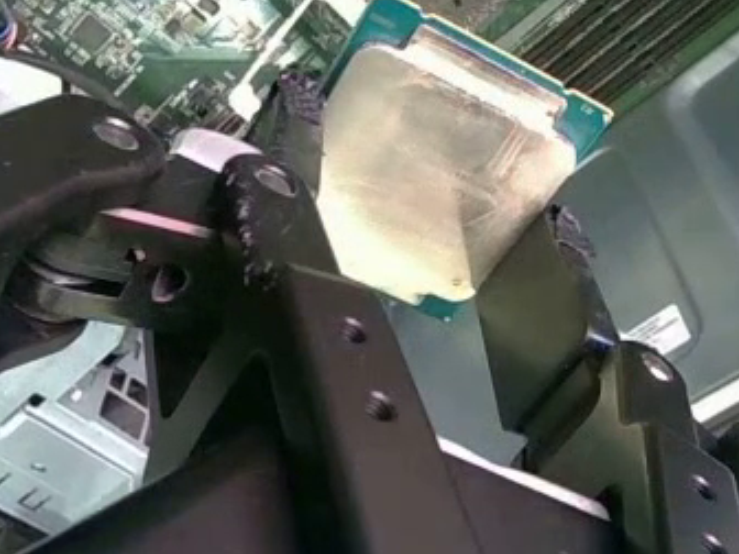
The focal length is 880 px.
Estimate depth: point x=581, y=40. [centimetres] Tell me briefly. Measured from the camera, point x=581, y=40 is 31.3 centimetres away.
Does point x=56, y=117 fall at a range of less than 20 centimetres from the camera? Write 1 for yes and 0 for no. 1
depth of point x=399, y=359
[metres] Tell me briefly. The distance between the lens and point x=399, y=359 is 0.088 metres.
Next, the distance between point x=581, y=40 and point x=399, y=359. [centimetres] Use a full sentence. A straight line from point x=581, y=40 to point x=399, y=359 would be 25.5 centimetres long.
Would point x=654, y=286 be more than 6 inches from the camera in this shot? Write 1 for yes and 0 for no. 1
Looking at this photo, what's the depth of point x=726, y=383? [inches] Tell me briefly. Point x=726, y=383 is at a depth of 8.6 inches.
